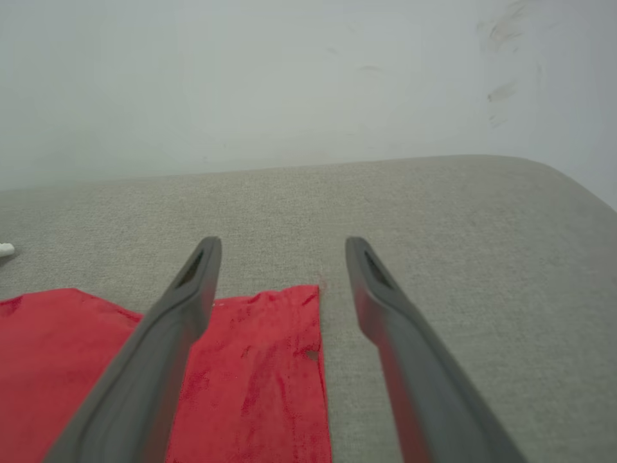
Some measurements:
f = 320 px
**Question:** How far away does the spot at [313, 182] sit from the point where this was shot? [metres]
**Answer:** 0.351

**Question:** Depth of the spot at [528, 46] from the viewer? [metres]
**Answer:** 0.460

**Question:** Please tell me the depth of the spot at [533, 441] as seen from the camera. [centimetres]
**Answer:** 15.6

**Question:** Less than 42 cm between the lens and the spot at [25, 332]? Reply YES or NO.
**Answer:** YES

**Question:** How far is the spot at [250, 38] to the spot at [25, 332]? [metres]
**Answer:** 0.427

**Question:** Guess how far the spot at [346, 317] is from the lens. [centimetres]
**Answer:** 20.8

